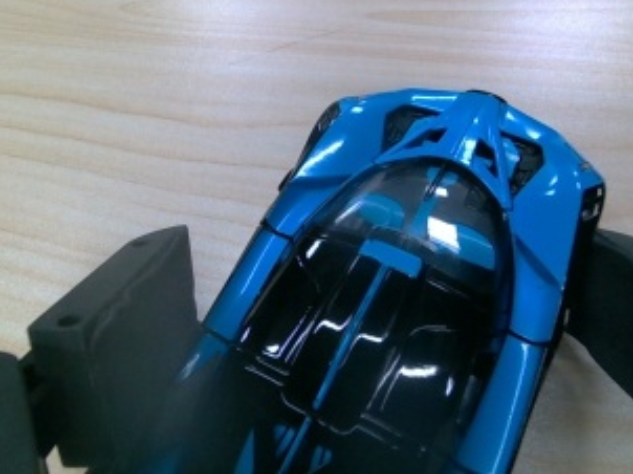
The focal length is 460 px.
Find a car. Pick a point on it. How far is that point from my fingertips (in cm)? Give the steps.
Where the fingertips would meet: pixel (377, 248), depth ≈ 11.2 cm
Car: pixel (382, 321), depth ≈ 7.1 cm
Ahead = object depth - fingertip depth = 7.1 - 11.2 = -4.1 cm
Right of the fingertips ≈ -0.2 cm
Down from the fingertips ≈ 0.9 cm
Straight-line distance = √(ahead² + right² + down²) = √((-4.1)² + (-0.2)² + 0.9²) = 4.2 cm
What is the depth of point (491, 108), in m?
0.085
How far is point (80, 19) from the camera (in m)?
0.180
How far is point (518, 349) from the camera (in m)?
0.072
